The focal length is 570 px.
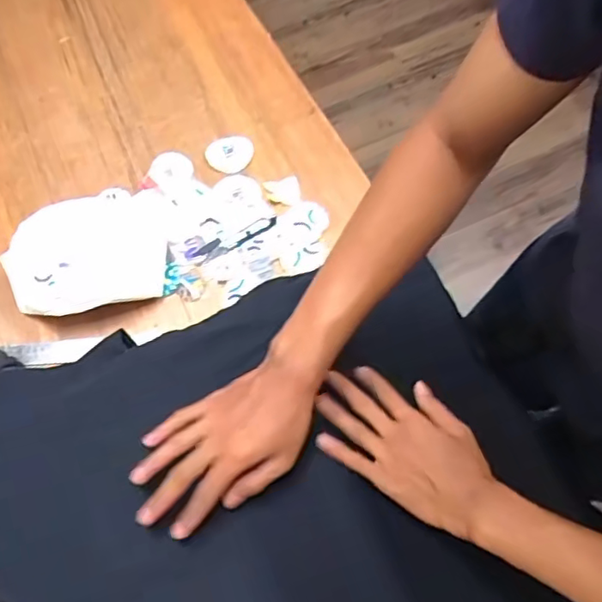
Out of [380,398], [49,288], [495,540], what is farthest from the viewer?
[49,288]

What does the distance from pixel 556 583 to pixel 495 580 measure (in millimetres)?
99

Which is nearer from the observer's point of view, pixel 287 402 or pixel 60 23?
pixel 287 402

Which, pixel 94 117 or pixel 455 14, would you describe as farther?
pixel 455 14

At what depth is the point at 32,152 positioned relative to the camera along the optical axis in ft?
2.630

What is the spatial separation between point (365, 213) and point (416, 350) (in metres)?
0.322

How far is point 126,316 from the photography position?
0.697 meters

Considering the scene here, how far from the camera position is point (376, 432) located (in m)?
0.559

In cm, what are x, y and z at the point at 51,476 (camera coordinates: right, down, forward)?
(-24.4, 17.1, 52.1)

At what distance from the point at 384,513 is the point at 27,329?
1.558 feet

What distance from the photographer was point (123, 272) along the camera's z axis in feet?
2.391

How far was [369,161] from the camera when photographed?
70.50 inches

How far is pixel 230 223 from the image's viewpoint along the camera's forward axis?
0.771 meters

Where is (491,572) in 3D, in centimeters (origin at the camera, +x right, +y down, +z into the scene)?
(17.2, 25.0, 53.7)

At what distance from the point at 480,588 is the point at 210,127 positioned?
0.673m

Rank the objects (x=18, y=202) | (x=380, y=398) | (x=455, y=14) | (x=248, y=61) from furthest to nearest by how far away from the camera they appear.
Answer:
(x=455, y=14) → (x=248, y=61) → (x=18, y=202) → (x=380, y=398)

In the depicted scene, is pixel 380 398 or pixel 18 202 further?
pixel 18 202

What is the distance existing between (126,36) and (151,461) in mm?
708

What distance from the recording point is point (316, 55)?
6.538ft

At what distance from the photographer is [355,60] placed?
6.625 ft

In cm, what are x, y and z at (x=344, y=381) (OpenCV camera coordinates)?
(4.2, 8.5, 59.8)

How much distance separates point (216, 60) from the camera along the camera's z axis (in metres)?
0.901

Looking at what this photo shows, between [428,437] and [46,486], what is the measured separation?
368 millimetres
